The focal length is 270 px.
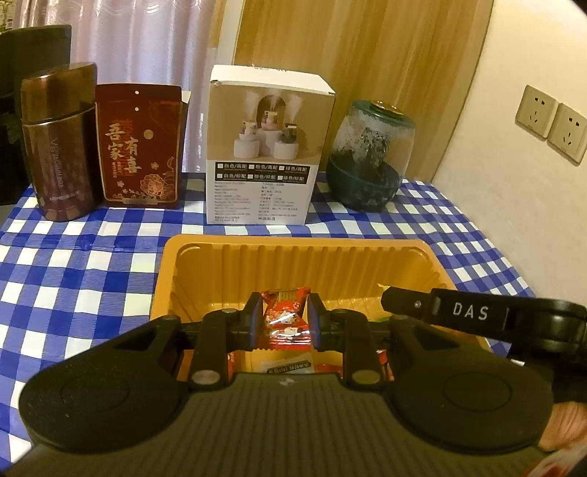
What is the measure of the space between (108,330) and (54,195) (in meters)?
0.20

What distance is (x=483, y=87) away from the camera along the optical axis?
429mm

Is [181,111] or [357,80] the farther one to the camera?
[357,80]

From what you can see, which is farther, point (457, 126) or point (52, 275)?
point (457, 126)

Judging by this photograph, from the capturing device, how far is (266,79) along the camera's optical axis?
10.33 inches

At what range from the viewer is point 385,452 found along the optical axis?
0.04m

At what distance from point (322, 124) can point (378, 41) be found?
0.24m

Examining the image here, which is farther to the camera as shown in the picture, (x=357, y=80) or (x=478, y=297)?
(x=357, y=80)

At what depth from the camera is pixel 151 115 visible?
0.864 ft

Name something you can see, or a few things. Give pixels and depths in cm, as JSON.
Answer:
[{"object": "white carton", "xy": [268, 146], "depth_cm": 29.3}, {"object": "dark red box", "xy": [141, 146], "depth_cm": 28.4}, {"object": "orange plastic tray", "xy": [293, 257], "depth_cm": 25.4}, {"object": "wall", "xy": [513, 183], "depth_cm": 40.4}, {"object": "brown canister", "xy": [59, 146], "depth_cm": 23.0}, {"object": "red snack packet", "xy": [284, 316], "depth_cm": 14.3}]

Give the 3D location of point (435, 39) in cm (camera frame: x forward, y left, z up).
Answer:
(37.0, -28.7, 36.9)

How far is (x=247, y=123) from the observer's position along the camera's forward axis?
27.1 centimetres

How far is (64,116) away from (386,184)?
0.46 m

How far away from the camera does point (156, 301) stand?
176 millimetres

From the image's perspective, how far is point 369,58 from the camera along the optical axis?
38.0 centimetres

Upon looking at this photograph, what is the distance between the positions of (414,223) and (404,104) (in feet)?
0.77

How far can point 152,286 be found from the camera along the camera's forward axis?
25.1 centimetres

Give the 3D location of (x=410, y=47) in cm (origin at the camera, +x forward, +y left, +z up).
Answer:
(37.6, -22.5, 33.5)
